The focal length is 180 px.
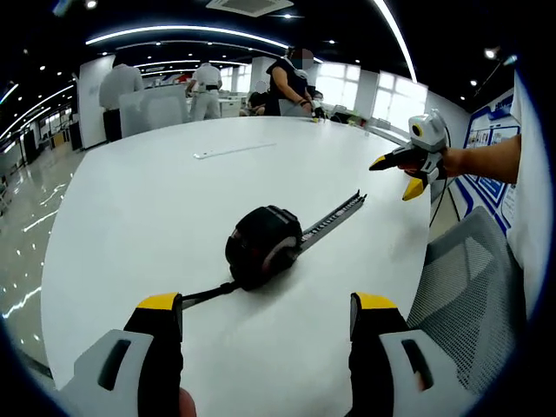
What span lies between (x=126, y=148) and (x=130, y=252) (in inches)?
25.15

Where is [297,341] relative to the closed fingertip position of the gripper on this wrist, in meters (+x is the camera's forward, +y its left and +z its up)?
(0.037, -0.021, -0.074)

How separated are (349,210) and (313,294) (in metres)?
0.198

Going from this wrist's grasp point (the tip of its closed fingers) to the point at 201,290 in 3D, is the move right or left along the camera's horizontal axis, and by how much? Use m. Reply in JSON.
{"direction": "left", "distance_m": 0.088}

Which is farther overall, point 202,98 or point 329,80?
point 329,80

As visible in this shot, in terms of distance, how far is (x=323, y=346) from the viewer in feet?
0.488

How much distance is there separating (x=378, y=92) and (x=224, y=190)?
6.184 meters

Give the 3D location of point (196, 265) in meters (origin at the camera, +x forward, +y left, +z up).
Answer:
(0.213, 0.099, -0.068)

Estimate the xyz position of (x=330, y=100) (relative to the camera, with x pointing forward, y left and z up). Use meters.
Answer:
(5.171, -1.915, 3.793)

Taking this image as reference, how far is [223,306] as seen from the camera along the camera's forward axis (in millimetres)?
176

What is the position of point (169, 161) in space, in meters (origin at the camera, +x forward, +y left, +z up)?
(0.457, 0.302, 0.149)

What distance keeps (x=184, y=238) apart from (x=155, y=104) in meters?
1.019

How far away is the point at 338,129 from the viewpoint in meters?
1.300

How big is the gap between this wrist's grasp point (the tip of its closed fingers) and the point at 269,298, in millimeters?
86

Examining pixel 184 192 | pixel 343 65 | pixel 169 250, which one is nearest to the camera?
pixel 169 250

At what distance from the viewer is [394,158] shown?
0.971 ft

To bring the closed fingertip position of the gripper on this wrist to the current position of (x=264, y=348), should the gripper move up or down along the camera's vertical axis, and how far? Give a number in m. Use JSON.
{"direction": "down", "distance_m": 0.075}

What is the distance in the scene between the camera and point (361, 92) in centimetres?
436.1

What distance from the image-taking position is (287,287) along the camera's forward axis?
0.206 meters

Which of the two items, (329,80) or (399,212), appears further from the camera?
(329,80)

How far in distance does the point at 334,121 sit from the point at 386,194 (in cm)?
162.6

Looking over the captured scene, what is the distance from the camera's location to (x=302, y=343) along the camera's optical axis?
0.151 meters

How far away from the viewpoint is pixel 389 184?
52.0 centimetres

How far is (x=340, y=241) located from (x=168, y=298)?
256 millimetres

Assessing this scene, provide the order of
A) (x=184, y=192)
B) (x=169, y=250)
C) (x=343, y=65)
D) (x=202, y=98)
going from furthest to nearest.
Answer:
(x=343, y=65), (x=202, y=98), (x=184, y=192), (x=169, y=250)

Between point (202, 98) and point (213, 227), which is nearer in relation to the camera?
point (213, 227)

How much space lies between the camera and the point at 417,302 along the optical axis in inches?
7.67
